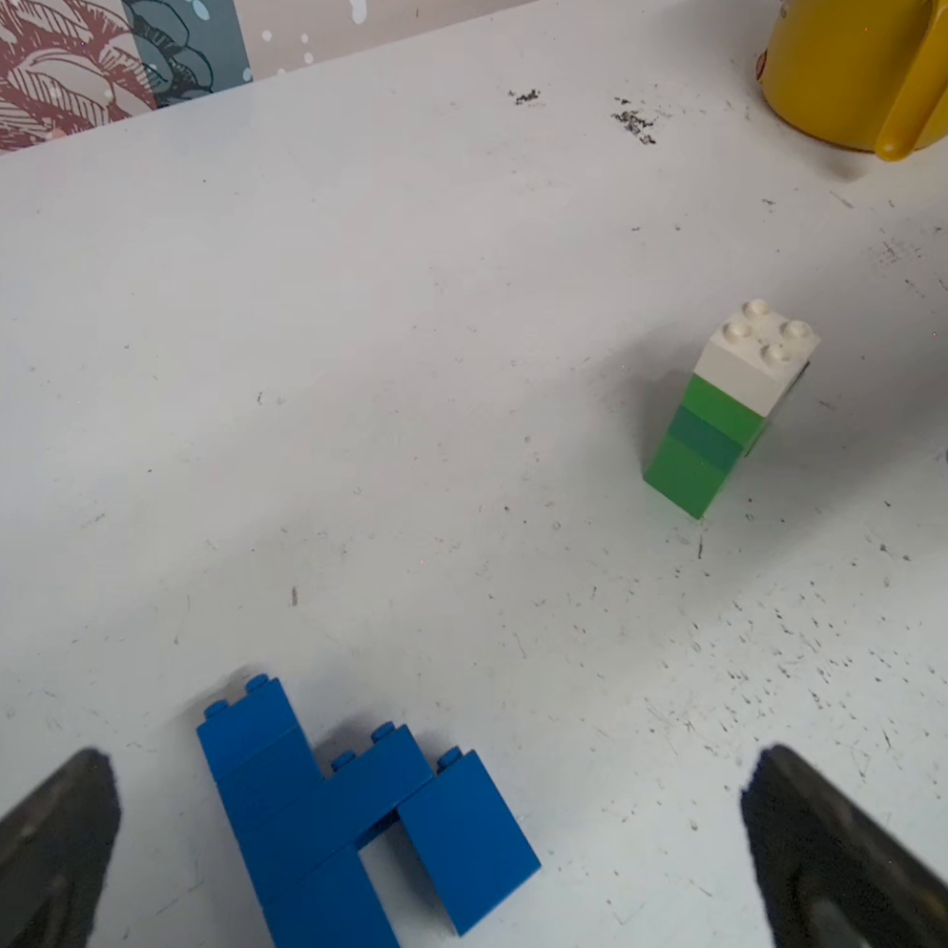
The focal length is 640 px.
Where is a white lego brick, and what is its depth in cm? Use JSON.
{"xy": [753, 359], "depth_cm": 24.3}
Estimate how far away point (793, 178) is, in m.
0.478
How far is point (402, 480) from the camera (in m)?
0.323
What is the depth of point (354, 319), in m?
0.389
